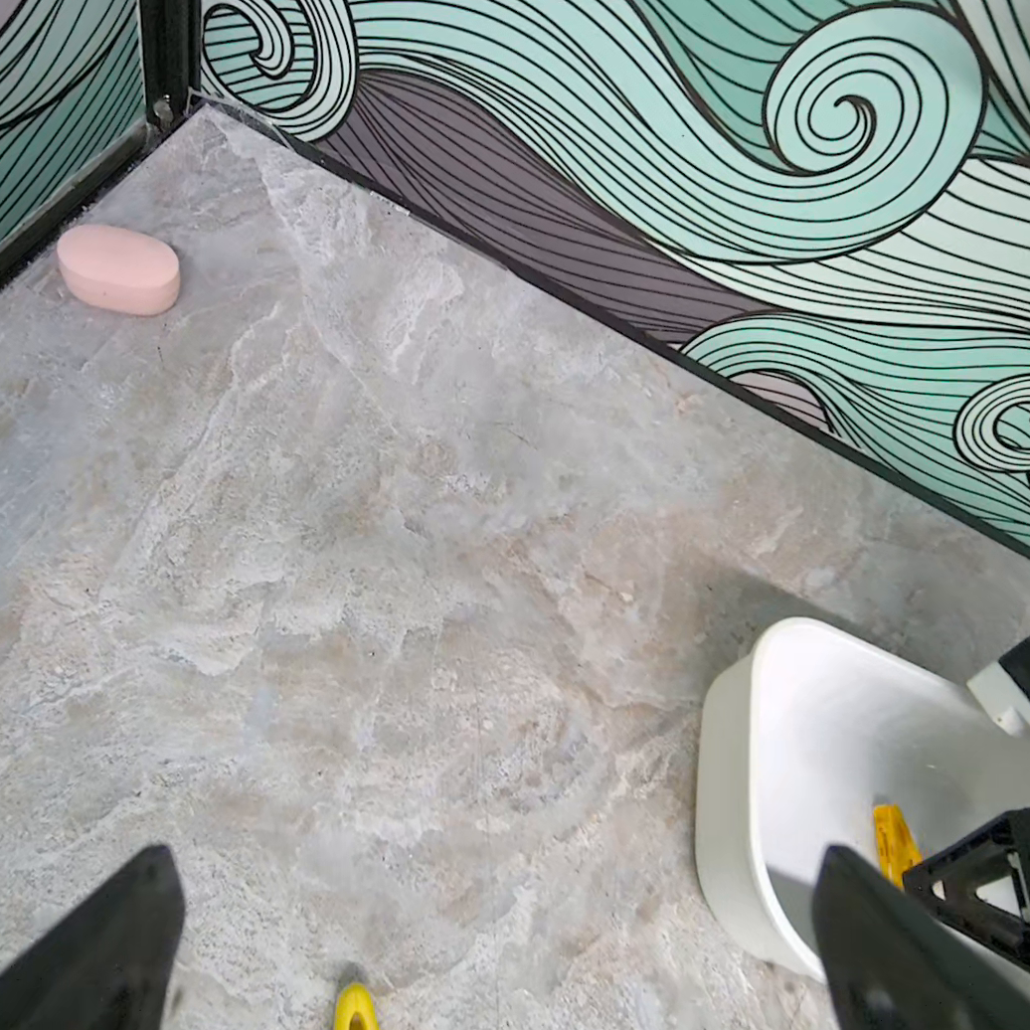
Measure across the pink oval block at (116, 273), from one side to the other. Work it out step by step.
True size ≈ 4.5 cm
Edges: (107, 310), (127, 229)
Size in the image = √((127 − 107)² + (310 − 229)²) = 83 px
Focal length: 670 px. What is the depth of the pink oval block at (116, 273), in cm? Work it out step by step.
Depth = focal length × true size ÷ size in the image = 670 × 4.5 ÷ 83 = 36.3 cm
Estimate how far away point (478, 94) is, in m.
0.481
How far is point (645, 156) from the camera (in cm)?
48.4
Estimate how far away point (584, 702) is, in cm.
37.2
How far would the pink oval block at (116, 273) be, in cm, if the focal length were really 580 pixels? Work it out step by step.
Depth = focal length × true size ÷ size in the image = 580 × 4.5 ÷ 83 = 31.4 cm
